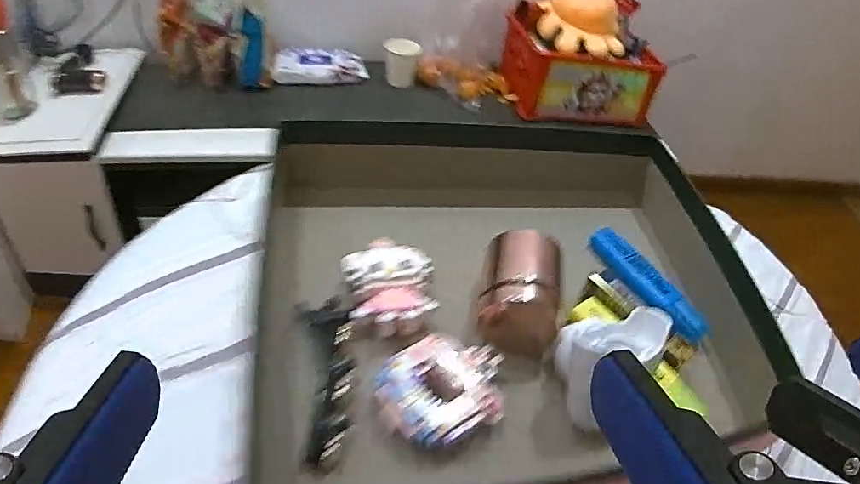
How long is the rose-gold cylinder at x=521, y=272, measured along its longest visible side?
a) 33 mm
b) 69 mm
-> b)
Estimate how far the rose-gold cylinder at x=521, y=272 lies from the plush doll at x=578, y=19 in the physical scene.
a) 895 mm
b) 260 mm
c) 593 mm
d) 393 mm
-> a)
